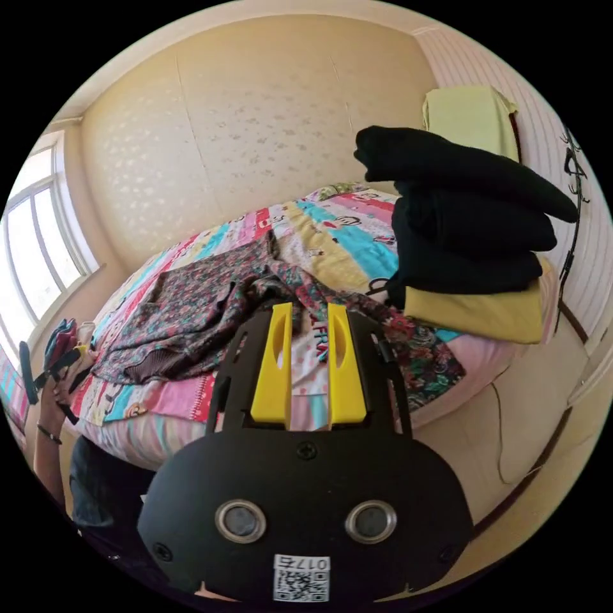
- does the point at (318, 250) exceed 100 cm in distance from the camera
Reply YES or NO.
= NO.
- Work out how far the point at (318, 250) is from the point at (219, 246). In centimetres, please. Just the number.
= 68.9
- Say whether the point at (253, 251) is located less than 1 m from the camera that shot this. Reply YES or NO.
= YES.
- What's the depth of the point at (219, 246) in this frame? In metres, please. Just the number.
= 0.955
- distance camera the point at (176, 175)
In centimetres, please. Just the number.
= 111.6
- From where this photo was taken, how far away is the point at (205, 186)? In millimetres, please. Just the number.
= 1275
